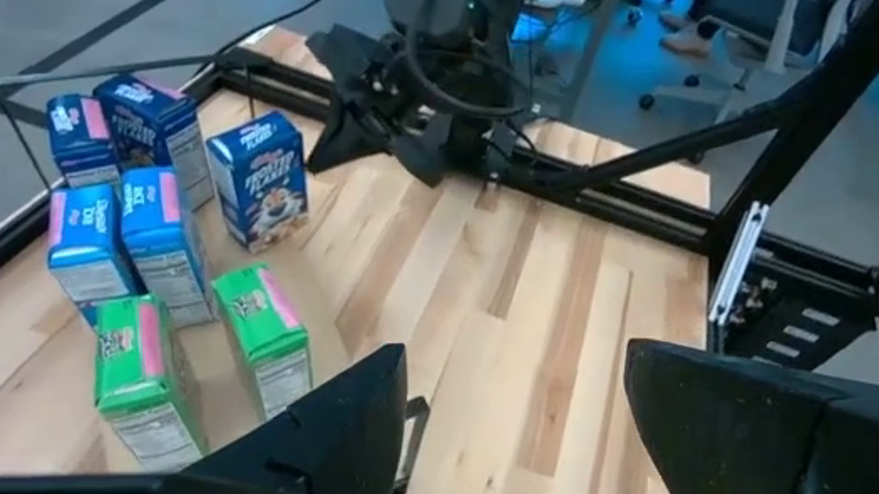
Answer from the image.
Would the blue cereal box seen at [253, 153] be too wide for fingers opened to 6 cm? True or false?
True
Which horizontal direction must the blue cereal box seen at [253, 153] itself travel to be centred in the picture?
Right
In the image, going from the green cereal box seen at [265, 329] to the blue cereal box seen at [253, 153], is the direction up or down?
Up
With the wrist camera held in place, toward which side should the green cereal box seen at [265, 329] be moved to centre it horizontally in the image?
Right
